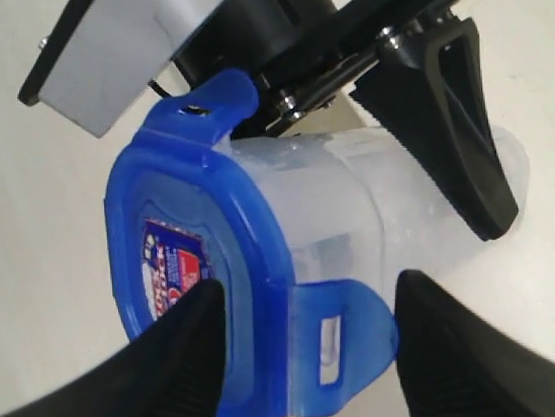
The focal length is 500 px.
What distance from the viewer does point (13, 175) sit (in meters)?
0.373

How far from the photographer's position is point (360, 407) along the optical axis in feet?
0.930

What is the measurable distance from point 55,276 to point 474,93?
0.296m

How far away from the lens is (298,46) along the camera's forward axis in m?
0.181

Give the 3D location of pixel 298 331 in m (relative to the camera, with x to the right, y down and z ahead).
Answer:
(0.005, 0.029, 0.120)

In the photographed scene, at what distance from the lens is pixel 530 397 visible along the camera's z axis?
0.210 feet

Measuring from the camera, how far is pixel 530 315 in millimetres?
265

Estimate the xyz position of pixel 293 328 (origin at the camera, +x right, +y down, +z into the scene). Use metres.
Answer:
(0.004, 0.028, 0.119)

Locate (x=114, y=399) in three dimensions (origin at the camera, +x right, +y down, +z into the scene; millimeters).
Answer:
(-21, 25, 67)

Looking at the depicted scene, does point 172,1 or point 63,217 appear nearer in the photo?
point 172,1

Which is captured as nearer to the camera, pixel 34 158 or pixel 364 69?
pixel 364 69

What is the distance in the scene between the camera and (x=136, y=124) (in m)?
0.350

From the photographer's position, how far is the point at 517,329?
10.47 inches

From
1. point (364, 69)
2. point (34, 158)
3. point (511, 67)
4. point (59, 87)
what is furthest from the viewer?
point (34, 158)

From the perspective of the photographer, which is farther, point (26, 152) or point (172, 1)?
point (26, 152)

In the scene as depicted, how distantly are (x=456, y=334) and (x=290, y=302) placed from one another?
43mm

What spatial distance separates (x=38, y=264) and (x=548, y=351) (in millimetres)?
325

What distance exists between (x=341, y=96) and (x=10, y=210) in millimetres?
252

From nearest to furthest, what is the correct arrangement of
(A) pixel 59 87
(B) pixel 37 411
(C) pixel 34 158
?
1. (B) pixel 37 411
2. (A) pixel 59 87
3. (C) pixel 34 158

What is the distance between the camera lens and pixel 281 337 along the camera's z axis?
0.120 meters

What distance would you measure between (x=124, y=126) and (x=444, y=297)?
0.977 feet

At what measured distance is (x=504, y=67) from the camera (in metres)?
0.284

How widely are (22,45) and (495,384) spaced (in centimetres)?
41.7
